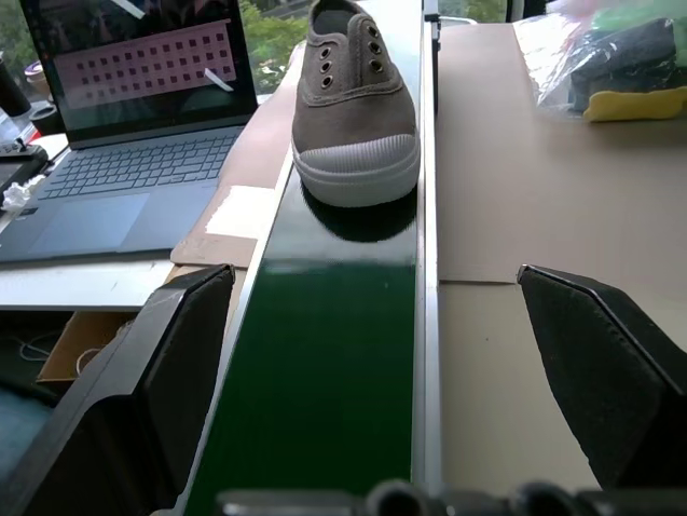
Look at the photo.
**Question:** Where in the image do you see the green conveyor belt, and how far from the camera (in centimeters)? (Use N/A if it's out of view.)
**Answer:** column 320, row 354, 17.0 cm

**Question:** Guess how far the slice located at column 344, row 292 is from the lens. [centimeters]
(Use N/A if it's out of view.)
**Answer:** N/A

